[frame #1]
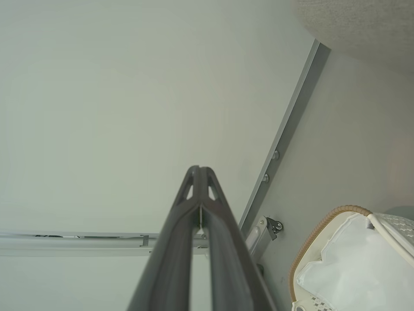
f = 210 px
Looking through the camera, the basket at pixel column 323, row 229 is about 443 mm away.
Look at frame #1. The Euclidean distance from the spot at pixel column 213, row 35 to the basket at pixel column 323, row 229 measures 527 mm.
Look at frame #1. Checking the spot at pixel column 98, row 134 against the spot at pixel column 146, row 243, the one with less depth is the spot at pixel column 98, row 134.
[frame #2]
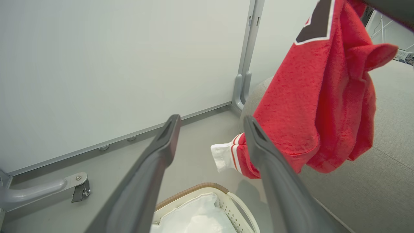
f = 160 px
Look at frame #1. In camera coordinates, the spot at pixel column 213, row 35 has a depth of 551 mm.
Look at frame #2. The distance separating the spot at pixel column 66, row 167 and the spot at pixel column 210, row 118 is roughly 672 mm.
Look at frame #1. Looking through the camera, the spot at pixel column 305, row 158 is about 716 mm away.
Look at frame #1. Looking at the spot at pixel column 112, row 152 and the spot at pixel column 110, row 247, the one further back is the spot at pixel column 110, row 247.
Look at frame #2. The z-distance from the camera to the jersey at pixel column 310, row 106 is 139 mm.
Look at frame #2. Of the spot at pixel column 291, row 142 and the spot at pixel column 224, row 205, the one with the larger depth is the spot at pixel column 224, row 205.
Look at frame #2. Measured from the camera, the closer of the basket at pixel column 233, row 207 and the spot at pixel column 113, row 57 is the basket at pixel column 233, row 207.
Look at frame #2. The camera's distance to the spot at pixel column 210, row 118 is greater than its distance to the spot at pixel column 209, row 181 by 305 mm.
